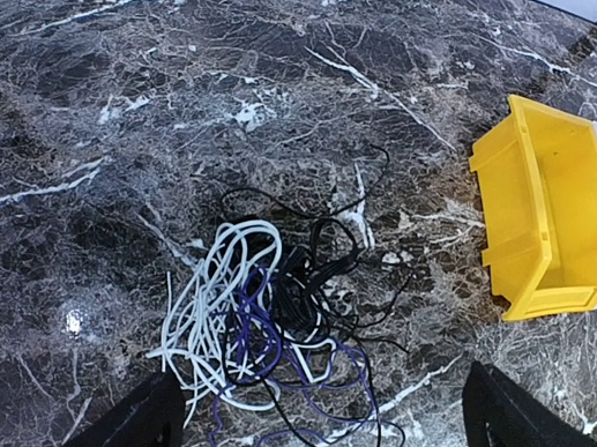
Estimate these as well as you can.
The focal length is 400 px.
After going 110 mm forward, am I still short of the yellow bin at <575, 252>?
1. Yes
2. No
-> 1. Yes
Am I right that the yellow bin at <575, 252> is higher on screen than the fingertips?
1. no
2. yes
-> 2. yes
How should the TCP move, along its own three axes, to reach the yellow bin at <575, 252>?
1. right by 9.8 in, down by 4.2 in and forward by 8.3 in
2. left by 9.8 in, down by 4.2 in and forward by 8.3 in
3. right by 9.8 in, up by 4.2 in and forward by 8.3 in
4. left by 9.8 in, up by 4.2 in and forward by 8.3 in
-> 1. right by 9.8 in, down by 4.2 in and forward by 8.3 in
